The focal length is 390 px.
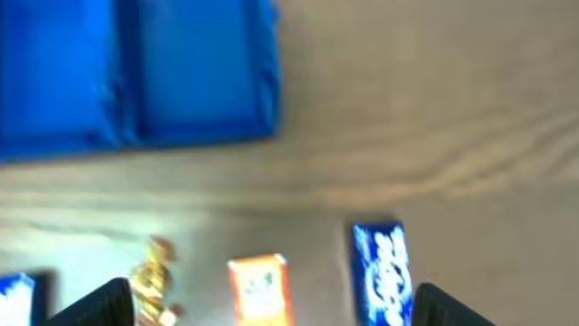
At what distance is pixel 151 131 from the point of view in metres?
0.27

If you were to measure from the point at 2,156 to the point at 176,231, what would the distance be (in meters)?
0.12

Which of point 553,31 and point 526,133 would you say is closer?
point 526,133

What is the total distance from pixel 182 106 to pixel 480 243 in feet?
0.86

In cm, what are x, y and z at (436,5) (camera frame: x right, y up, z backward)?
(13.4, 14.4, -36.1)

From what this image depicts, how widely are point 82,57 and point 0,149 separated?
86 millimetres

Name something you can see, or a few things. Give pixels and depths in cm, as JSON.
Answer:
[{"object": "orange box", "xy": [262, 303], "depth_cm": 27.2}]

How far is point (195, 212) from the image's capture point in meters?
0.28

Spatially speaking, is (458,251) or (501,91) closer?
(458,251)

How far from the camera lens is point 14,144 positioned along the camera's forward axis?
248 mm

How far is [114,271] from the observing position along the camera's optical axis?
25.4cm

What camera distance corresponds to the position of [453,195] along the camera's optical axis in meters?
0.33

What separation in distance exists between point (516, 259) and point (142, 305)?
0.967 feet

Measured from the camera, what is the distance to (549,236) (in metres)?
0.34

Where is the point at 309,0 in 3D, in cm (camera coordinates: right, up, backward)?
(1.7, 14.0, -33.3)

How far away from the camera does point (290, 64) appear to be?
317 millimetres

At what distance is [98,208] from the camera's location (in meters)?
0.26

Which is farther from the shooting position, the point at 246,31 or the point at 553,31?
the point at 553,31
